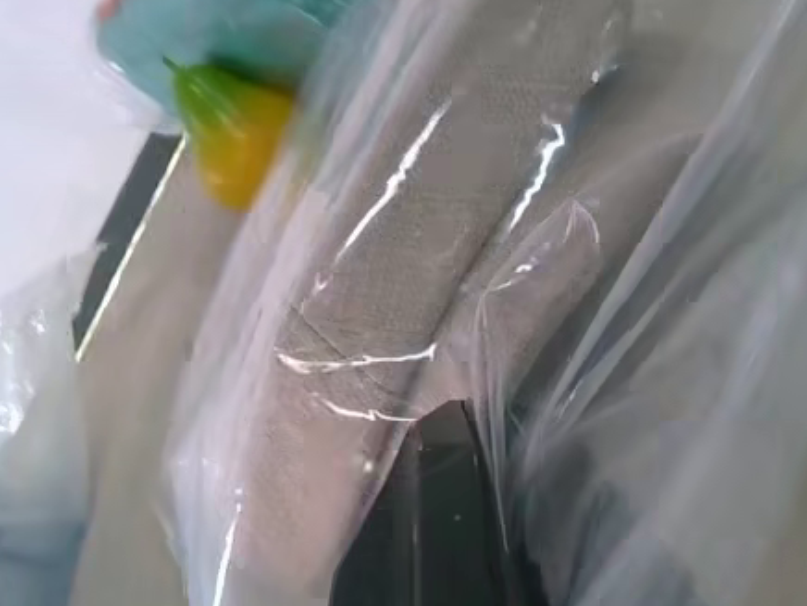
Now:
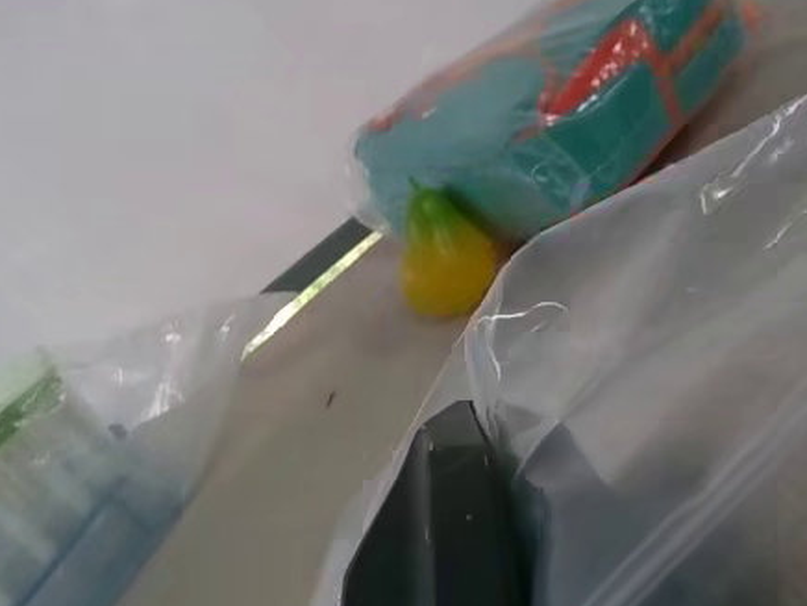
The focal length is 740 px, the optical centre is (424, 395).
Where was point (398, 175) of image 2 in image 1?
[156, 61]
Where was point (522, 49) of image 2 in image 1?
out of view
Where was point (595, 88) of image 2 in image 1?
out of view
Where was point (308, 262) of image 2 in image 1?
[122, 199]
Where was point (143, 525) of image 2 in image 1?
[44, 565]
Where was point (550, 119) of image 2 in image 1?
out of view
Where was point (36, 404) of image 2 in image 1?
out of view
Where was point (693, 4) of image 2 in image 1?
out of view
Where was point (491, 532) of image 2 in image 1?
on the gripper
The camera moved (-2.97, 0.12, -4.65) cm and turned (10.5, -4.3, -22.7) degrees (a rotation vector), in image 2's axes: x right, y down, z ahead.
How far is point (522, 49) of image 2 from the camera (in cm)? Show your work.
Same point in image 1: out of view, so can't triangulate
Depth: about 41.7 cm
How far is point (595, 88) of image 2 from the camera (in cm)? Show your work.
Same point in image 1: out of view, so can't triangulate
Depth: about 37.8 cm
